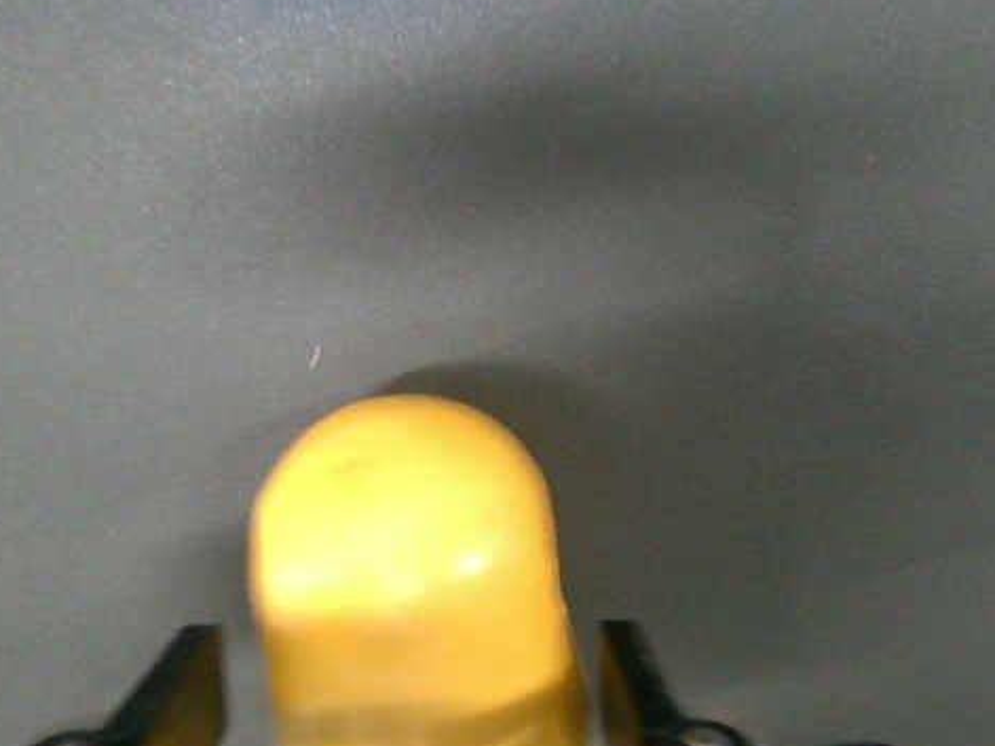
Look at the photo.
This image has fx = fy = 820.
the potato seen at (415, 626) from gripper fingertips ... 1.8 inches
